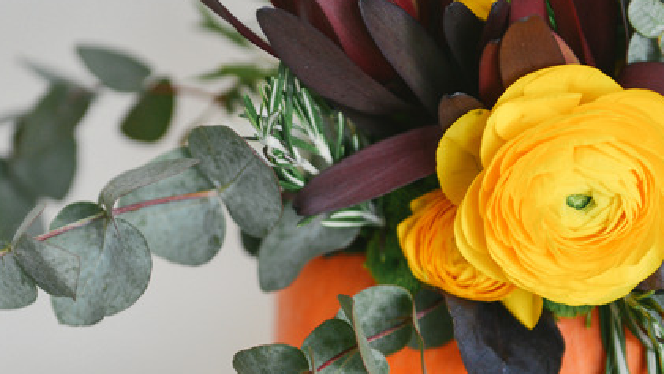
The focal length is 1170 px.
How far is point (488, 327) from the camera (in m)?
0.38
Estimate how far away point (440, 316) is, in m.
0.39
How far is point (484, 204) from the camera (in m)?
0.34
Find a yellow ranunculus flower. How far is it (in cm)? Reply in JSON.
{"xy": [578, 185], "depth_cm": 32.6}
